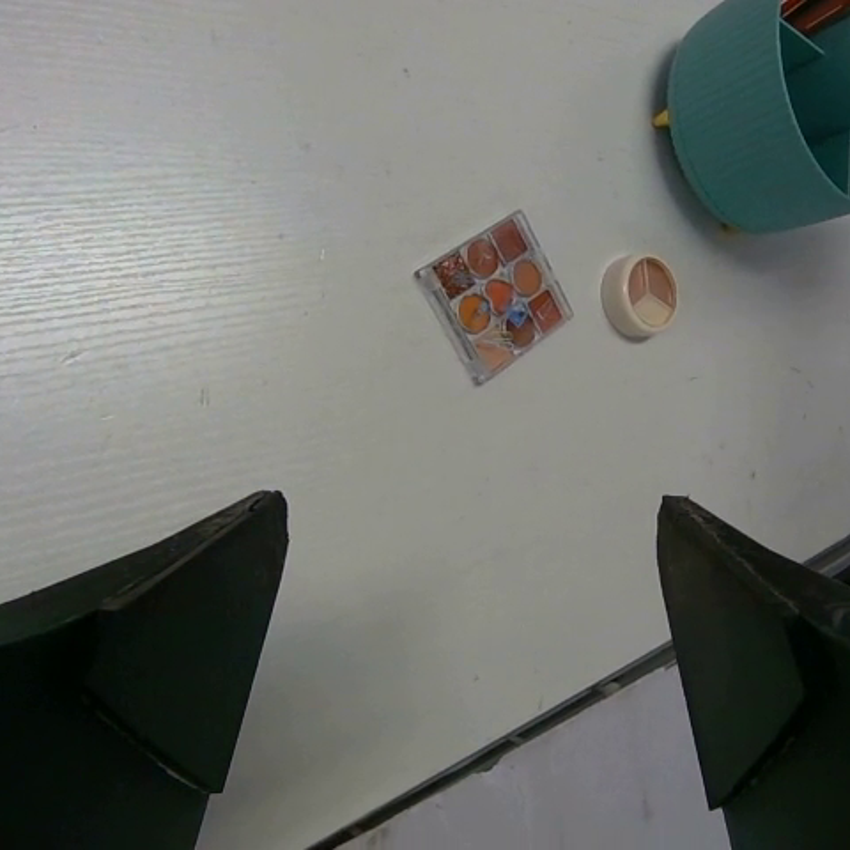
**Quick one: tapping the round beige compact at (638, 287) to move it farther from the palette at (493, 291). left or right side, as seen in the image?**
left

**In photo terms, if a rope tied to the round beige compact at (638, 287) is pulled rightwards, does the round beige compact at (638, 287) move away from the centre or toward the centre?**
away from the centre

